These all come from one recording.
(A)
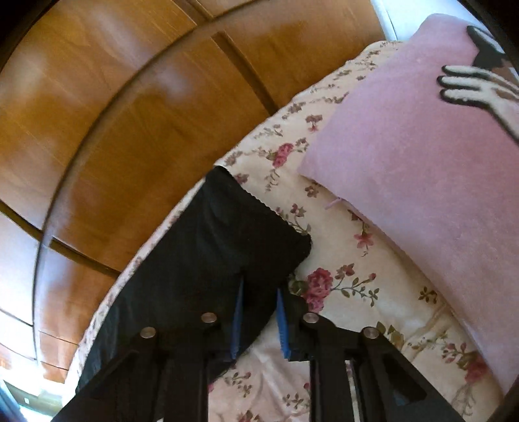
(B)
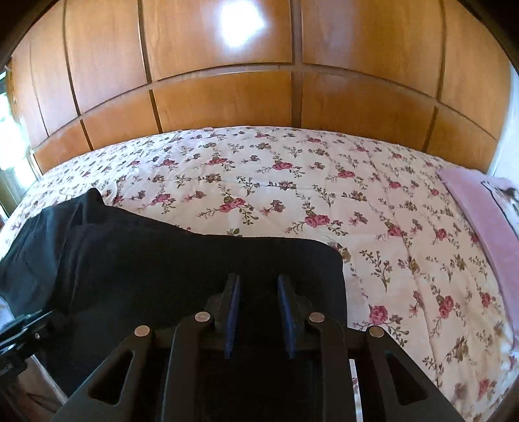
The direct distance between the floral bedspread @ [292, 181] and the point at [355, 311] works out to 7 inches.
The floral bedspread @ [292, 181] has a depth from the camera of 10 inches.
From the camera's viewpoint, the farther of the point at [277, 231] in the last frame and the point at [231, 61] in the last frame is the point at [231, 61] in the last frame.
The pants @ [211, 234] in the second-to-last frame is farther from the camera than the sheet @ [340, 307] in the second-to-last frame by 3 inches.
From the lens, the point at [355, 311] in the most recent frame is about 5 inches away.
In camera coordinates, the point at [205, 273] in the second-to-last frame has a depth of 6 inches.
